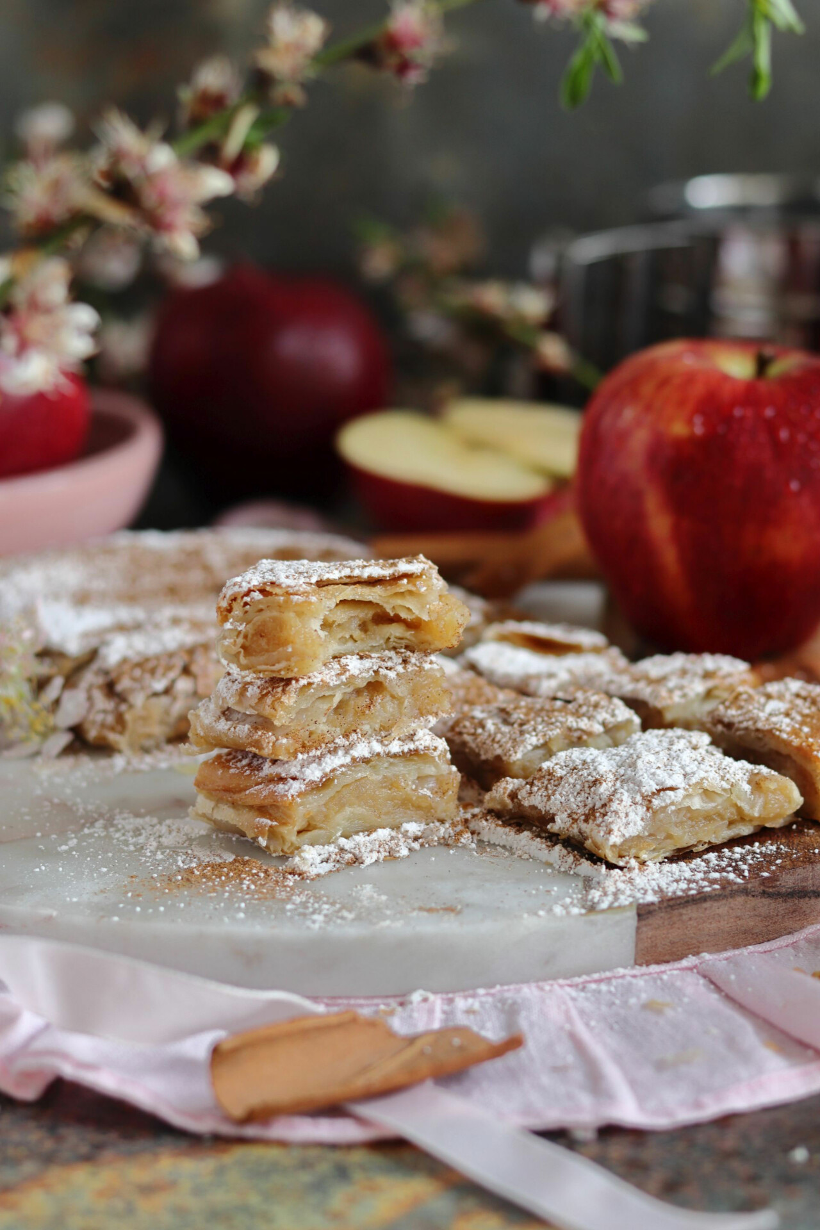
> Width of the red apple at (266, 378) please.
7.8 cm
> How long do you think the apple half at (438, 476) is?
6.6 cm
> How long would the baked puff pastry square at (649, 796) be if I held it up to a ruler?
6.7 cm
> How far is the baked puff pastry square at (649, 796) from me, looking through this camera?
40.9 cm
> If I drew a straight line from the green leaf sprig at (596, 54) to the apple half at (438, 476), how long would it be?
14.3 cm
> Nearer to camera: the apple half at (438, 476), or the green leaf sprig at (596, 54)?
the green leaf sprig
